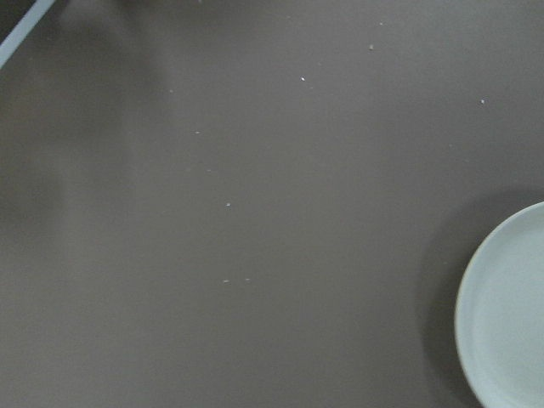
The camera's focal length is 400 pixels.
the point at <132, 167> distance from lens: 34.6 cm
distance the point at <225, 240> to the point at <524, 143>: 28.1 cm
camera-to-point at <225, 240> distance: 34.1 cm
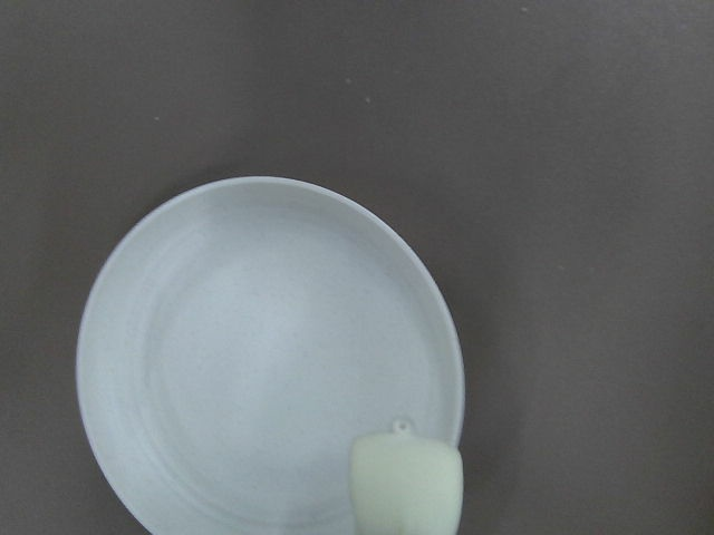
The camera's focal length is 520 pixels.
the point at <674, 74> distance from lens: 24.2 cm
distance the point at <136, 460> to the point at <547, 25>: 30.7 cm
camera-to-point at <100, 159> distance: 29.4 cm
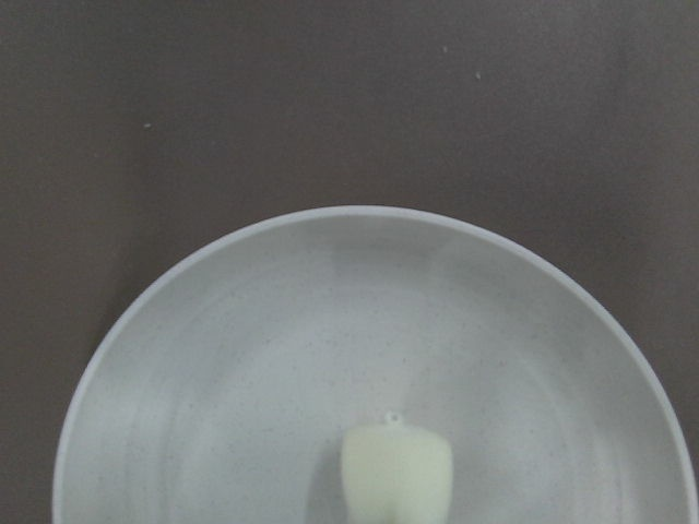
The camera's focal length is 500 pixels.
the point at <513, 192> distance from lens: 17.2 cm
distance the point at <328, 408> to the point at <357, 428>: 1.3 cm
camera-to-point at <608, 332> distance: 14.6 cm
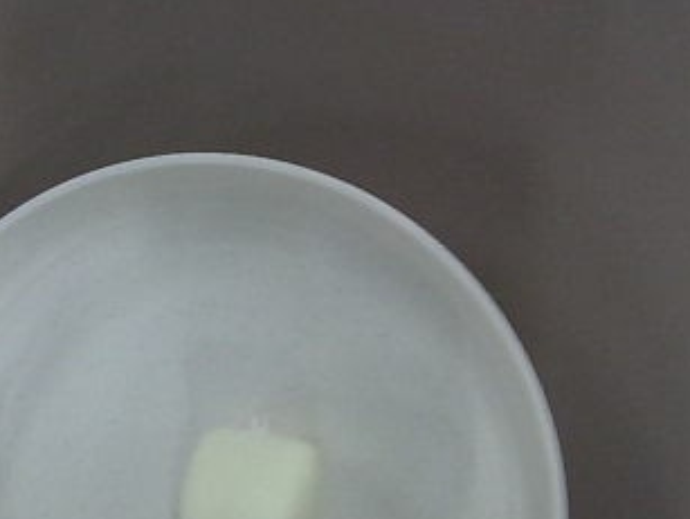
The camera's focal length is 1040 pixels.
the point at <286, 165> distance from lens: 27.9 cm
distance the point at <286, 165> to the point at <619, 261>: 9.6 cm
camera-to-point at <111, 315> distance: 31.1 cm
